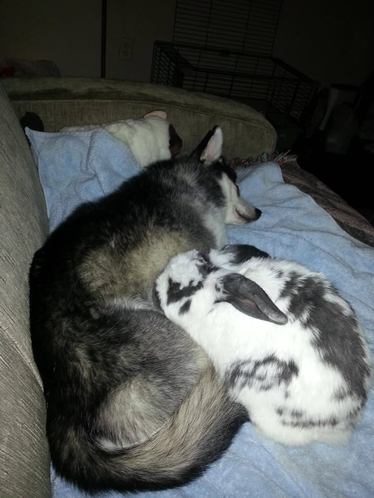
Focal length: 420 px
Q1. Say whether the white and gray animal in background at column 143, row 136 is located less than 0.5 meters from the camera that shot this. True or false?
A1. False

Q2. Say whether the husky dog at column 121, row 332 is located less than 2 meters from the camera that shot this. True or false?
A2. True

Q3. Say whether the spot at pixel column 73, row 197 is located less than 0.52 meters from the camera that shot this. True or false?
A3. False

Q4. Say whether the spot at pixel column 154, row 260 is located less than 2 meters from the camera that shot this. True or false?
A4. True

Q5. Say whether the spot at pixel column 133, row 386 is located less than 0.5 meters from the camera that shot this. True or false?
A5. False

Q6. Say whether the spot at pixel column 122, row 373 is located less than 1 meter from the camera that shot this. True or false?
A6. True

